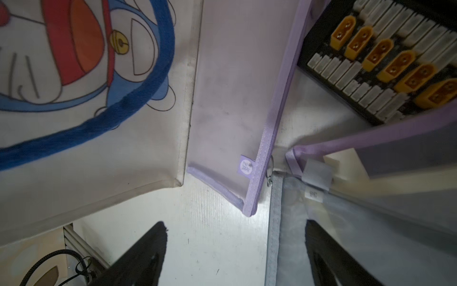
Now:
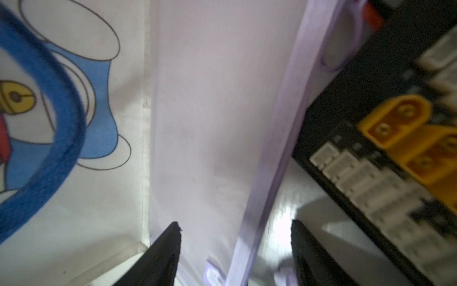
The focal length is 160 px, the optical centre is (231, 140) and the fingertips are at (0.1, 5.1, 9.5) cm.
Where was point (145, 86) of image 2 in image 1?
[190, 50]
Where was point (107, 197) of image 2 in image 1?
[159, 132]
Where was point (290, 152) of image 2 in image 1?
[295, 63]
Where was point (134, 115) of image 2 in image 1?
[180, 72]
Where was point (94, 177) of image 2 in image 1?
[152, 114]
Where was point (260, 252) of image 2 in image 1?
[277, 143]
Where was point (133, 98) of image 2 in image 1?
[180, 59]
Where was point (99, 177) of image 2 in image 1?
[155, 115]
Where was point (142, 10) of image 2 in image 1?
out of view
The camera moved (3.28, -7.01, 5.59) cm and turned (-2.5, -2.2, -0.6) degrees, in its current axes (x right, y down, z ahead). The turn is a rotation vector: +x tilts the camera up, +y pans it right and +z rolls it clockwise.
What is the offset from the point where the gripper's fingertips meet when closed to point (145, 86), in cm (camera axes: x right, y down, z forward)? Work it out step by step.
Same point in image 1: (190, 50)
Lens distortion: small
Without the rotation = (190, 50) rotated by (2.5, 2.2, 0.6) degrees = (197, 41)
Disparity in x = 197 − 145 = 52 px
Pixels from centre = 197 − 231 = -34 px
Depth = (focal length × move right − pixels from centre × move ahead) / disparity = (160 × 3.28 − (-34) × 5.59) / 52 = (524.8 − (-190.06)) / 52 = 714.86 / 52 = 13.7 cm
Right of the camera ≈ -7.4 cm
Down from the camera ≈ -4.4 cm
From the fingertips = (right, down, depth) − fingertips = (-7.4, -4.4, 13.7) − (0.1, 5.1, 9.5) = (-7.5, -9.5, 4.2) cm
Between the fingers? no
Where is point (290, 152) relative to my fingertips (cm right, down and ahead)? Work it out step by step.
Same point in image 1: (295, 63)
Lens distortion: small, but non-square pixels can throw off triangulation
Depth ≈ 8.5 cm
Right of the camera = (x − centre x) × depth / focal length = (290 − 231) × 8.5 / 160 = 3.1 cm
Down from the camera = (y − centre y) × depth / focal length = (152 − 140) × 8.5 / 160 = 0.6 cm
From the fingertips = (right, down, depth) − fingertips = (3.1, 0.6, 8.5) − (0.1, 5.1, 9.5) = (3.0, -4.5, -1.0) cm
Between the fingers? no
